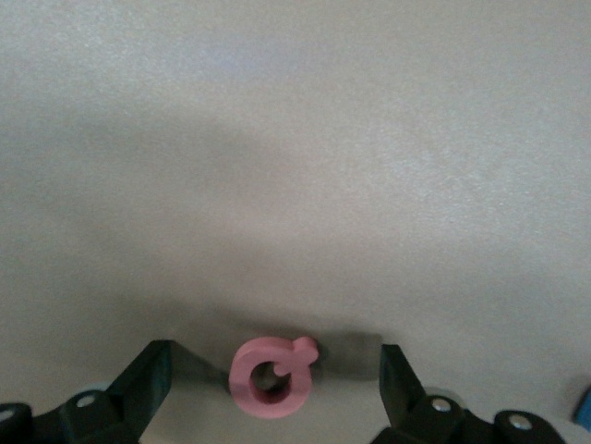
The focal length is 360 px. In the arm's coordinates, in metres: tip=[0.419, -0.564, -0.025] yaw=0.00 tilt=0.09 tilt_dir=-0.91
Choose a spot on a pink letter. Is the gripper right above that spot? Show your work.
Pink letter: at (273, 376)
Where the gripper would land: (275, 361)
Offset right in the image ≈ 0.000 m
Offset up in the image ≈ 0.001 m
Image right, in the arm's axes = (cos(yaw), sin(yaw)) = (cos(0.00), sin(0.00)) = (1.000, 0.000)
Image up, in the arm's axes = (-sin(yaw), cos(yaw)) = (0.000, 1.000)
Move = offset right * image right + offset up * image up = 0.000 * (1.000, 0.000) + 0.001 * (0.000, 1.000) = (0.000, 0.001) m
Goal = tip + move = (0.419, -0.564) + (0.000, 0.001) = (0.419, -0.563) m
Length of the move = sqrt(0.000^2 + 0.001^2) = 0.001 m
Lined up (within 0.02 m)? 0.001 < 0.02, so yes
